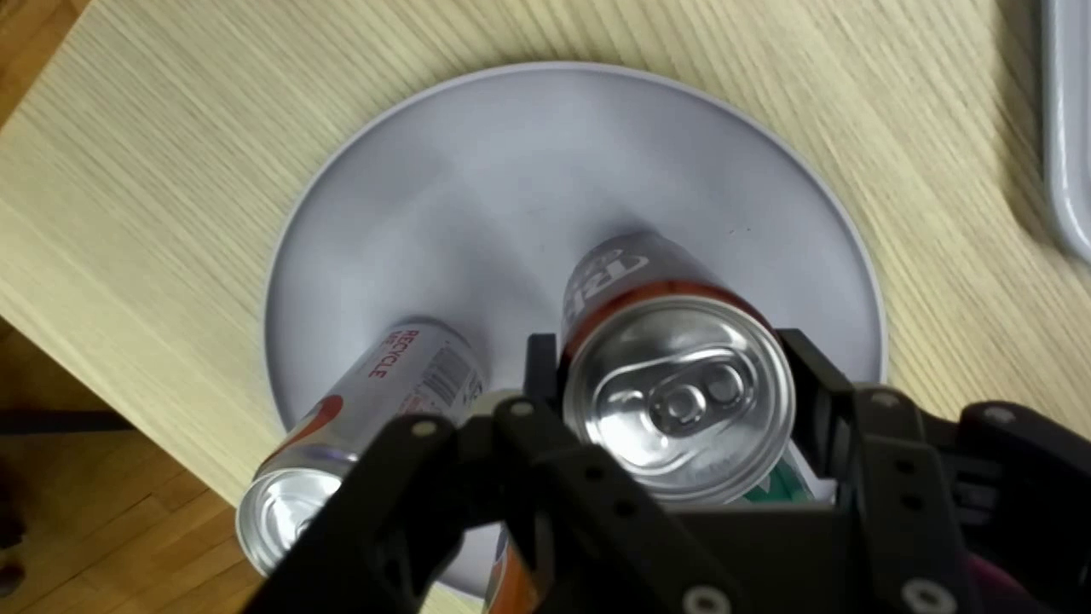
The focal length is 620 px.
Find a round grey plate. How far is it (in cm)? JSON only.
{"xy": [543, 156], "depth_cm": 24.3}
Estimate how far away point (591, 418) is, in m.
0.153
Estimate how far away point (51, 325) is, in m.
0.297
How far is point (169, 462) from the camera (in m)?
1.263
